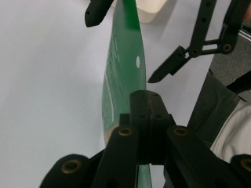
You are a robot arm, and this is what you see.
(1) Depth of the spot at pixel [42, 106] from the viewer?
(a) 6.9 inches (b) 12.0 inches (c) 20.9 inches (d) 36.4 inches
Solution: (b)
(2) Is the spot at pixel [59, 12] nearer to the point the photo was taken from than the spot at pixel [249, 126]?
(a) Yes (b) No
Solution: (a)
(3) How much distance separates the camera from the spot at pixel [79, 69]?
(a) 26.3 inches (b) 12.9 inches
Solution: (b)
(4) How far does the spot at pixel [241, 70] sit from the spot at pixel [79, 69]?
(a) 37.9 inches (b) 95.8 inches (c) 60.3 inches
Solution: (c)
